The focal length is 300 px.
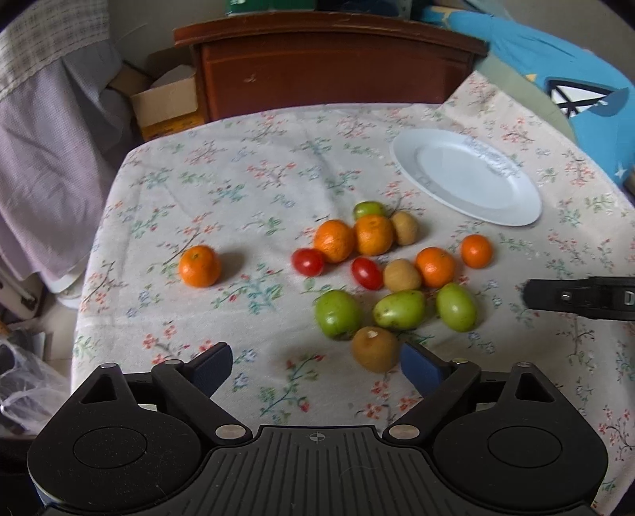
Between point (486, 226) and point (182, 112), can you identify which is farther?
point (182, 112)

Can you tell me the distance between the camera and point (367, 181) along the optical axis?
1.013 feet

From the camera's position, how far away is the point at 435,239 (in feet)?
0.828

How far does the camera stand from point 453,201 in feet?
0.904

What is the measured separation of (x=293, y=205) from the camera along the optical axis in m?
0.279

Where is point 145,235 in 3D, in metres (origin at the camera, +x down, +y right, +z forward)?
(-0.038, -0.168, 0.251)

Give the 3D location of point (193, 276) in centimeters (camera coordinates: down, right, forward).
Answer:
(0.1, -9.1, 20.3)

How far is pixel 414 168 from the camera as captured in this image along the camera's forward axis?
1.013 ft

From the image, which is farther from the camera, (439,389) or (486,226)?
(486,226)

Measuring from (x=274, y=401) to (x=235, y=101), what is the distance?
394 mm

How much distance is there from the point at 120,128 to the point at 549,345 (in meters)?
0.684

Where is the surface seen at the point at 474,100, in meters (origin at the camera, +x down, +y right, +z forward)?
(-0.295, 0.263, 0.388)

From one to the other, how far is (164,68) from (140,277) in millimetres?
691

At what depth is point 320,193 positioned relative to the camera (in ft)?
0.940

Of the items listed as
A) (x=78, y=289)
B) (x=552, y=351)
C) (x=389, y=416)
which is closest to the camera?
(x=389, y=416)

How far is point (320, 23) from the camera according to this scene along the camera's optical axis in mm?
286

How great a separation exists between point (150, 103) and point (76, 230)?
27.8cm

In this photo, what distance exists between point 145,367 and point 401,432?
0.591 ft

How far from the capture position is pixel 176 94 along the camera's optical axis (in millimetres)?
418

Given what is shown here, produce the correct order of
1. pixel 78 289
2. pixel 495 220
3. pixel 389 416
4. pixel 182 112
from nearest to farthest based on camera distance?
pixel 389 416 → pixel 495 220 → pixel 182 112 → pixel 78 289

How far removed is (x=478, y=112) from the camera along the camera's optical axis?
1.335ft

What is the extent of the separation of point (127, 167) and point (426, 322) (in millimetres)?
401

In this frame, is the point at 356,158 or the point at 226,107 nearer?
the point at 356,158
